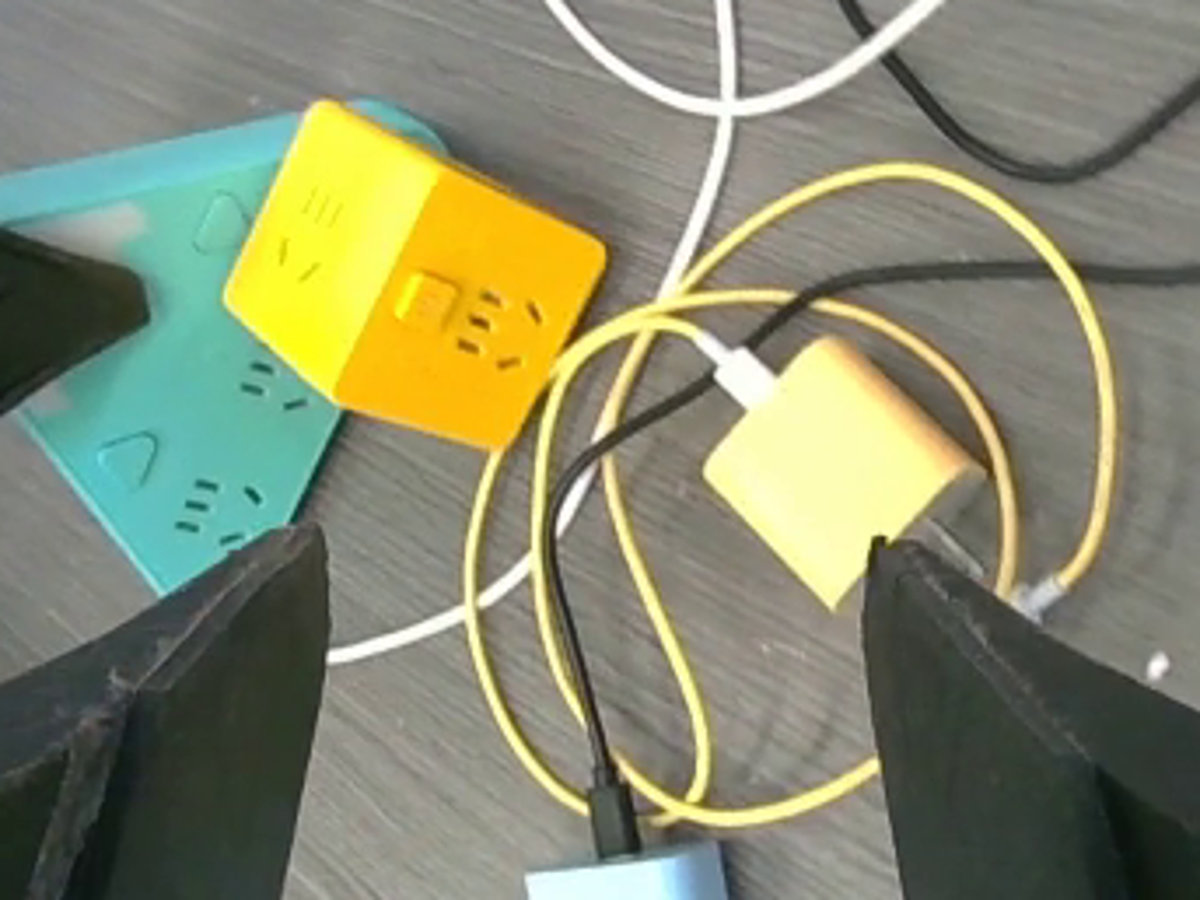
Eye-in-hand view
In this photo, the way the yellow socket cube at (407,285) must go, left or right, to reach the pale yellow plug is right.
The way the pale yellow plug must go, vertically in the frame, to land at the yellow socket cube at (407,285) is up.
